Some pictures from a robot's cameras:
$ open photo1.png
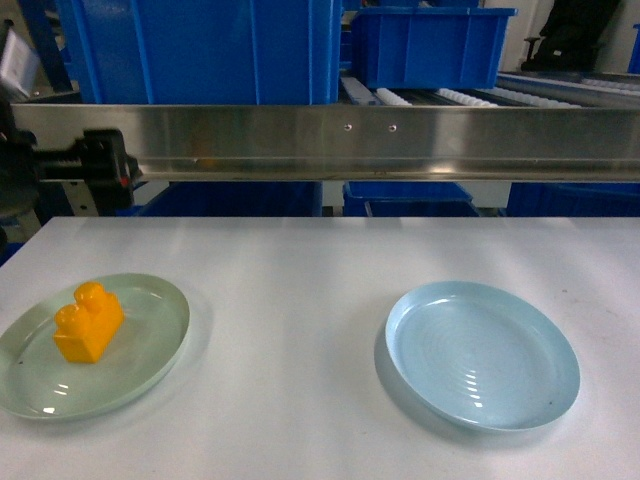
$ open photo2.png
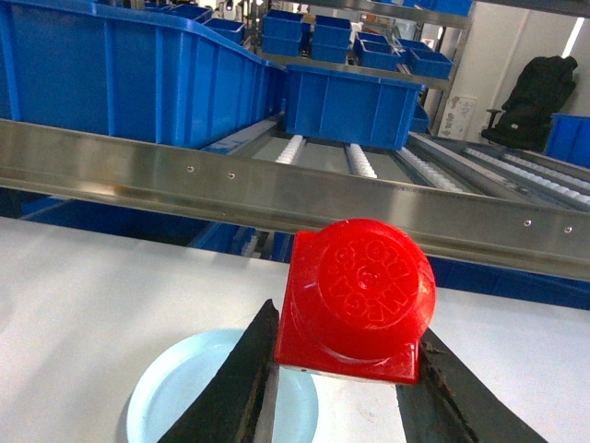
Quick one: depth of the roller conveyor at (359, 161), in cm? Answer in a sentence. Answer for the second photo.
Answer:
The camera sees the roller conveyor at (359, 161) at a depth of 73.8 cm.
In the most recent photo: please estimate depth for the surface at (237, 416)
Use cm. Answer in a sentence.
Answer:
Seen from the camera, the surface at (237, 416) lies at a depth of 6.2 cm.
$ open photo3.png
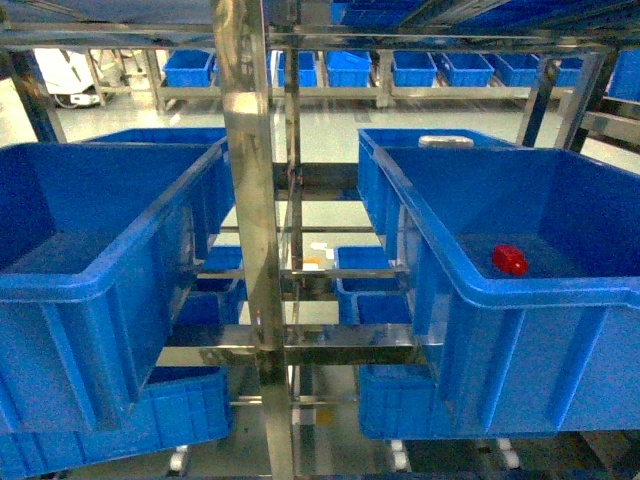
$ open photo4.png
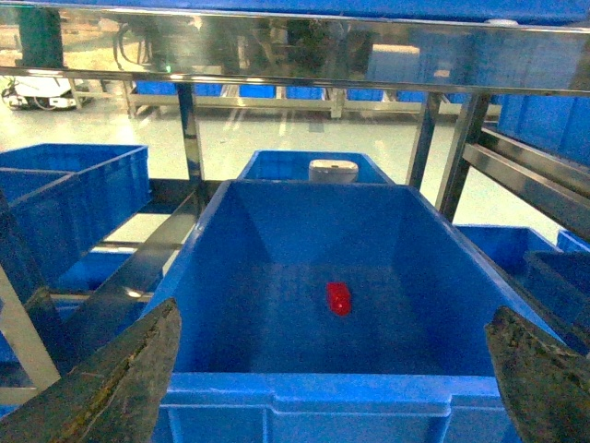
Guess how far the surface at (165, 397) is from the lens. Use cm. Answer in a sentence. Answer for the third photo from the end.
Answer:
The camera is separated from the surface at (165, 397) by 37.3 cm.
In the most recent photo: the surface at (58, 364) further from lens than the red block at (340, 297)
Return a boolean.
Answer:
false
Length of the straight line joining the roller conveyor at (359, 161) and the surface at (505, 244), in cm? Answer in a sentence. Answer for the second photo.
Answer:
The roller conveyor at (359, 161) and the surface at (505, 244) sit about 31.5 cm from each other.
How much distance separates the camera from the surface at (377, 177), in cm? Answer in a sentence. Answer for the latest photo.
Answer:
Measured from the camera, the surface at (377, 177) is 86.8 cm away.
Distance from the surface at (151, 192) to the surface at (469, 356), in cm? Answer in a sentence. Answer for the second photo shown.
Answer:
The distance of the surface at (469, 356) from the surface at (151, 192) is about 49.4 cm.
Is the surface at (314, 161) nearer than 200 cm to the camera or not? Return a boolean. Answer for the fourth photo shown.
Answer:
true
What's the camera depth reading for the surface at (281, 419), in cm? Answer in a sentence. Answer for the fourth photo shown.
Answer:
The distance between the lens and the surface at (281, 419) is 26.0 cm.
